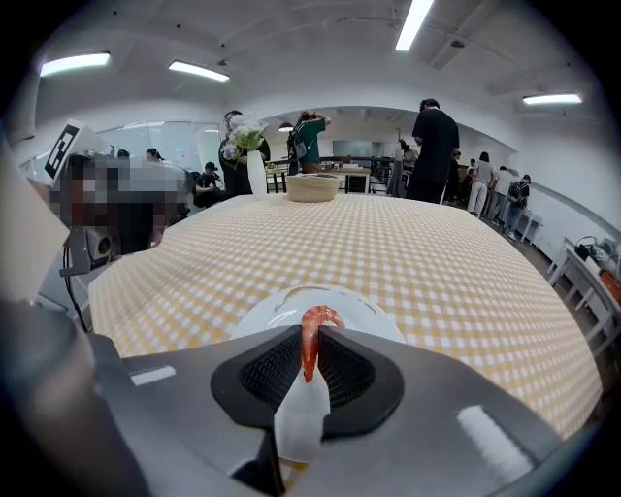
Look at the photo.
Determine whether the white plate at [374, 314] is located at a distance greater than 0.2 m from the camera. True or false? False.
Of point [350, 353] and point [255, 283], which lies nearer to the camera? Point [350, 353].
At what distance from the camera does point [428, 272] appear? 0.189 m.
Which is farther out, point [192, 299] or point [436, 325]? Point [192, 299].
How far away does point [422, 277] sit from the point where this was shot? 0.182 m.
